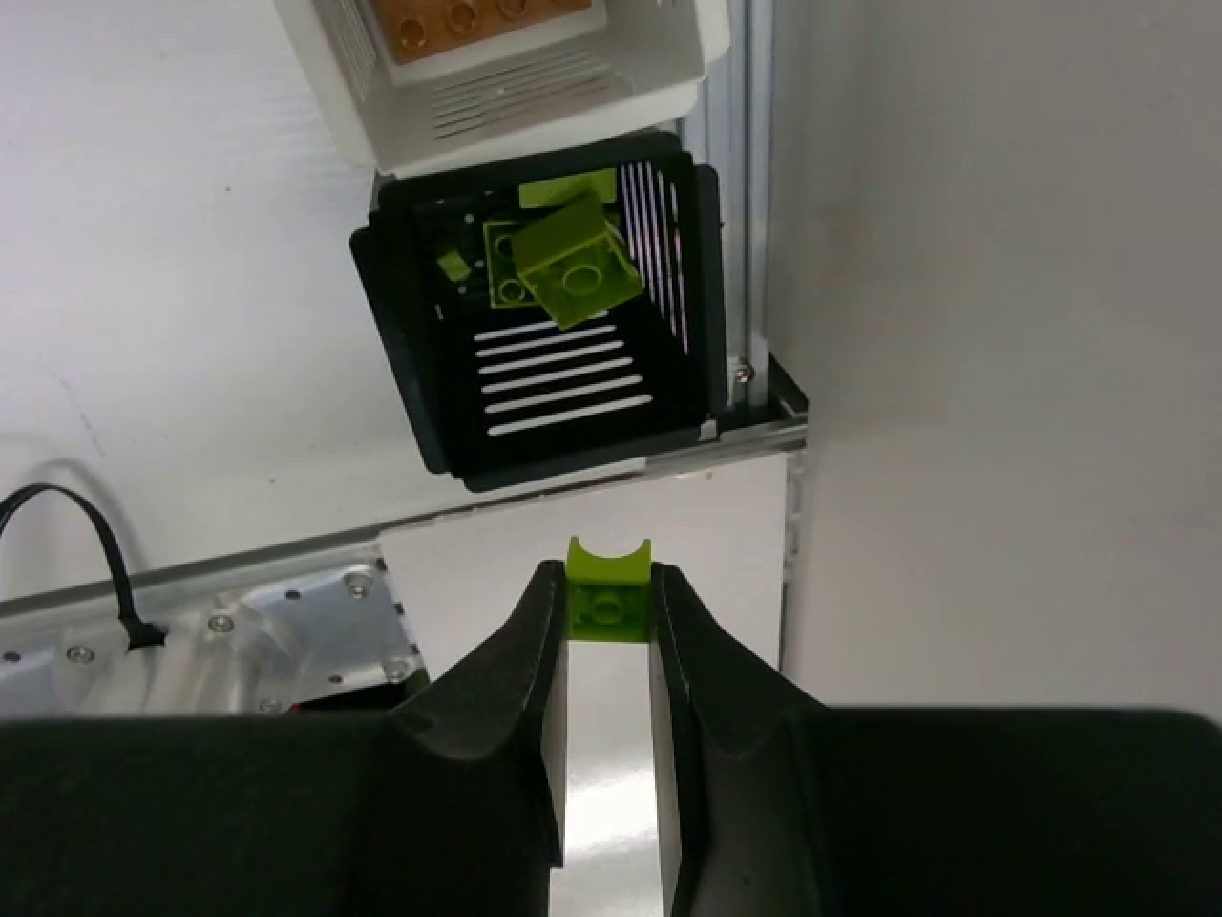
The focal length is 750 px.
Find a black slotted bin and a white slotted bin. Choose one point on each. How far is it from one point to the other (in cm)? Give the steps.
Black slotted bin: pixel (516, 400), depth ≈ 23.8 cm
White slotted bin: pixel (604, 71), depth ≈ 19.4 cm
Offset across the image ≈ 8.6 cm
Depth offset = 23.8 - 19.4 = 4.4 cm
Total distance = sqrt(offset across the image^2 + depth offset^2) = sqrt(8.6^2 + 4.4^2) = 9.7 cm
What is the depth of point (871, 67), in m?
0.254
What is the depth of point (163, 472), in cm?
30.1
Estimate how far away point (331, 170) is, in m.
0.252
